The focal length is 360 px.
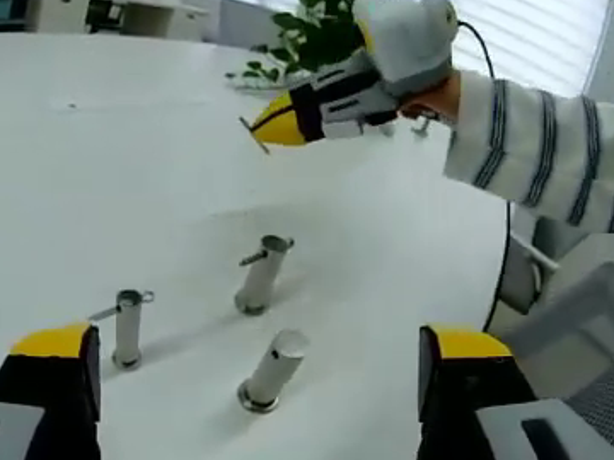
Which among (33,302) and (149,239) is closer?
(33,302)

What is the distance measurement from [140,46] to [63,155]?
715 millimetres

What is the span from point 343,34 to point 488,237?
1.905ft

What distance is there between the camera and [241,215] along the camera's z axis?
37.7 centimetres

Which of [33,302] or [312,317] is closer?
[33,302]

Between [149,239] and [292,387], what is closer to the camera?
[292,387]

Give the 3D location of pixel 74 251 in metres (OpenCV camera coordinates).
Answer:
(-0.182, 0.023, 0.244)

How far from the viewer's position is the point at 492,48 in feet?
6.483

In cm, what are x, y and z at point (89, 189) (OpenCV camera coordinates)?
(-21.2, -3.4, 30.9)

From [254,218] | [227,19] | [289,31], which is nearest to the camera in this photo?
[254,218]

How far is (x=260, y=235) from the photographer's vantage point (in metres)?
0.363

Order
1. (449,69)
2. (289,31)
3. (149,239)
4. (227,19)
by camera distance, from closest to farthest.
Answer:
1. (449,69)
2. (149,239)
3. (289,31)
4. (227,19)

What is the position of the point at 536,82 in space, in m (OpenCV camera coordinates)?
(1.538, -0.864, 1.875)

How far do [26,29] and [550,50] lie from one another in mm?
4316

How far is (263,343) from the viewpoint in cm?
25.7

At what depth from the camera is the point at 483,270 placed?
0.481m

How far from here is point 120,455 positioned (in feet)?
0.490

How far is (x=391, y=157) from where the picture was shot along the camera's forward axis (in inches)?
29.77

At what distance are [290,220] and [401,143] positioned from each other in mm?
585

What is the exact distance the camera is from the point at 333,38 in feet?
2.640

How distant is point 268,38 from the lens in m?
1.403

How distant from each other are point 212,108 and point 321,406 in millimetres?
550

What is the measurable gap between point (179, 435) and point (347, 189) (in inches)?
16.41
